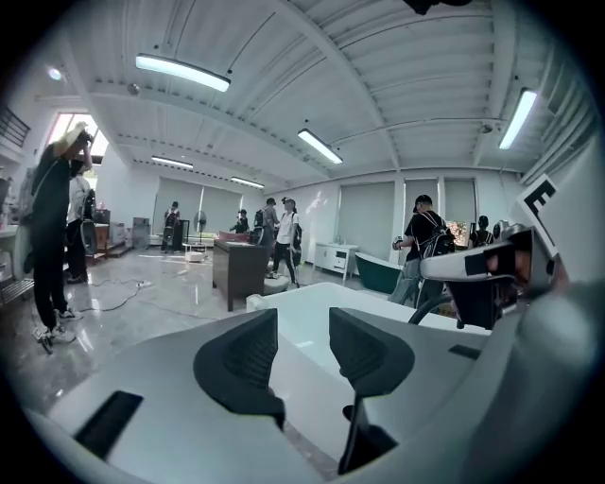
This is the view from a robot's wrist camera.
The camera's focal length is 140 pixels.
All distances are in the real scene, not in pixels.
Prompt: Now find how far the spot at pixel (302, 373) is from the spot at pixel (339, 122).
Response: Roughly 442 cm

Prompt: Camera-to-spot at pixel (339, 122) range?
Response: Roughly 295 cm

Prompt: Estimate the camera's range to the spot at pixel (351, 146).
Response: Roughly 395 cm

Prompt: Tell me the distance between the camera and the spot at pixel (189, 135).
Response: Roughly 323 cm

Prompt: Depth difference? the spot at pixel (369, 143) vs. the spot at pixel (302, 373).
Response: Roughly 307 cm

